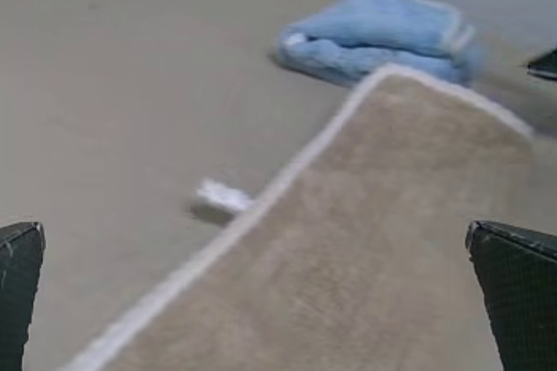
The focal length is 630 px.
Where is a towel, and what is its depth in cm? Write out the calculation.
Location: (378, 26)
Opposite edges: (281, 37), (474, 34)
Apparent span = sqrt((474 - 281)^2 + (37 - 34)^2) = 193 px
Physical span ≈ 16.3 cm
Distance = focal length * physical span / apparent span = 630 * 16.3 / 193 = 53.2 cm
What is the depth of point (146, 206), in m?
0.315
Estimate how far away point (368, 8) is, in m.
0.547
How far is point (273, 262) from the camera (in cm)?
27.5
